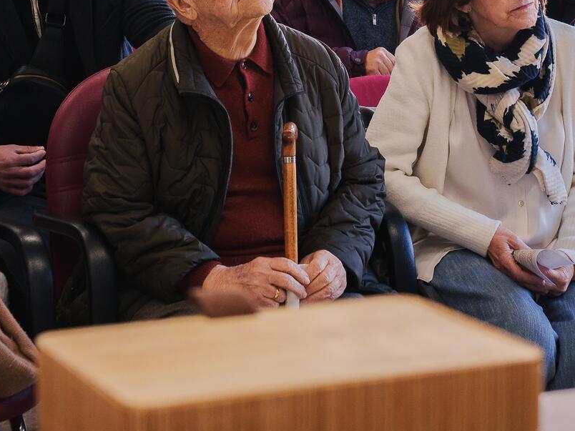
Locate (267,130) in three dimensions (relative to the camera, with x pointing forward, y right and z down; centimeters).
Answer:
(227, -4, -16)

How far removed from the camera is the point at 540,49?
2.47 metres

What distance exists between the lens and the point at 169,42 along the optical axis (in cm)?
227

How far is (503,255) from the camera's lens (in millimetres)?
2375

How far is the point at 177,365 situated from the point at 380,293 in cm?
149

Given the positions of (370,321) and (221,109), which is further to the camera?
(221,109)

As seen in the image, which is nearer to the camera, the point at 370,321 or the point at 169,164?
the point at 370,321

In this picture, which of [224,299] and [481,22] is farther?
[481,22]

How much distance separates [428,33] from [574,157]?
40 cm

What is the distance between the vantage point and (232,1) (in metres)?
2.25

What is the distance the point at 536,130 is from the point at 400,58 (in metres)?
0.32

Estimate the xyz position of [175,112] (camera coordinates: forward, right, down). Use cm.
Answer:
(222, -20, -19)

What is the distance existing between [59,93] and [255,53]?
2.12ft

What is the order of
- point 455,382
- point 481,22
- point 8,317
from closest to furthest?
point 455,382 < point 8,317 < point 481,22

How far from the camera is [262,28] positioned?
2377 millimetres

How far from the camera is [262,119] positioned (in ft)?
7.49

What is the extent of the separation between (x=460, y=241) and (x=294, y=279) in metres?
0.47

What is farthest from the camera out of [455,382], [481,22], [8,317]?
[481,22]

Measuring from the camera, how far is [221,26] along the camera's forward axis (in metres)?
2.28

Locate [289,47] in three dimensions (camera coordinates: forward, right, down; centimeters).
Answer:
(234, 0, -32)

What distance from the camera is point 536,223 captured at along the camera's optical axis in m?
2.50

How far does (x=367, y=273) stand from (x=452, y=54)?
19.5 inches

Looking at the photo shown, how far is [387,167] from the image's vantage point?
250cm
